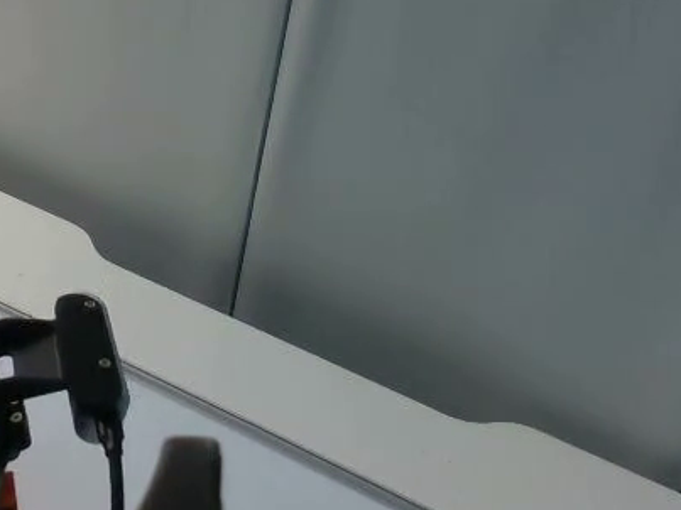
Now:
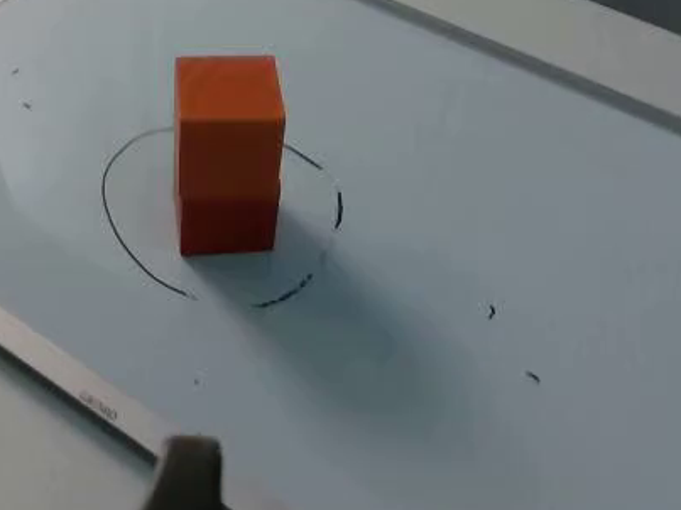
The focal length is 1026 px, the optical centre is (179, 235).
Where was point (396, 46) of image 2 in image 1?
[141, 417]
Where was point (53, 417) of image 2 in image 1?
out of view
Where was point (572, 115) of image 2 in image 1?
[294, 487]
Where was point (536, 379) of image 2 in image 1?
out of view
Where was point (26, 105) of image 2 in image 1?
out of view
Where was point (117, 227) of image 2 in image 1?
out of view
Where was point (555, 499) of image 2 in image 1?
out of view
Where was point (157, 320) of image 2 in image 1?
out of view
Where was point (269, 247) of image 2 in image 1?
out of view
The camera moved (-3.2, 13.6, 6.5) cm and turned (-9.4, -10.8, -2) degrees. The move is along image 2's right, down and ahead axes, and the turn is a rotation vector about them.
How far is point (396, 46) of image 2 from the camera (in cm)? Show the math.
Match in image 1: (141, 417)
Lens distortion: small
Corrected for the turn = (141, 417) rotated by (9.4, 10.8, 2) degrees = (332, 249)
Disparity in y = 249 − 46 = 203 px
Pixels from centre = 249 − 235 = 14 px
Depth = (focal length × move down − pixels from centre × move ahead) / disparity = (1026 × 13.6 − 14 × 6.5) / 203 = (13953.6 − 91) / 203 = 13862.6 / 203 = 68.3 cm
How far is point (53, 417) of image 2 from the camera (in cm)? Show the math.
Match in image 1: out of view, so can't triangulate
Depth by eye ≈ 47.5 cm
